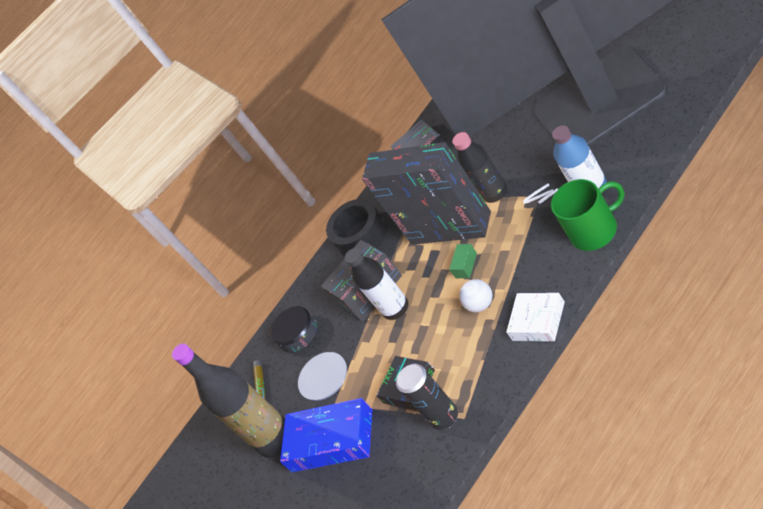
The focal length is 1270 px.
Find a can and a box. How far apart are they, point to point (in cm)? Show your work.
Can: pixel (293, 329), depth ≈ 234.3 cm
Box: pixel (327, 435), depth ≈ 215.2 cm
Difference across the image ≈ 18.2 cm
Depth difference = 234.3 − 215.2 = 19.1 cm
Total distance = √(difference across the image² + depth difference²) = √(18.2² + 19.1²) = 26.4 cm
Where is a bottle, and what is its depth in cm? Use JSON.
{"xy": [479, 169], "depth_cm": 227.6}
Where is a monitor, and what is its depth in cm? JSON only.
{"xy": [524, 56], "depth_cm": 223.9}
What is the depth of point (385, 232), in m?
2.43
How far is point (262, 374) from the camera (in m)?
2.35
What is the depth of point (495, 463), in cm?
302.3
